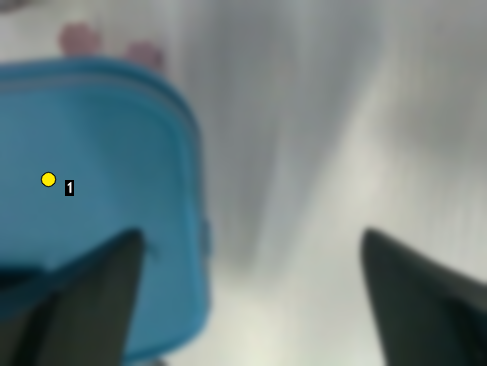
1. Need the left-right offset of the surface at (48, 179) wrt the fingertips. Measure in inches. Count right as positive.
-2.8
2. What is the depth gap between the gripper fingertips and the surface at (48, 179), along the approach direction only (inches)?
0.6
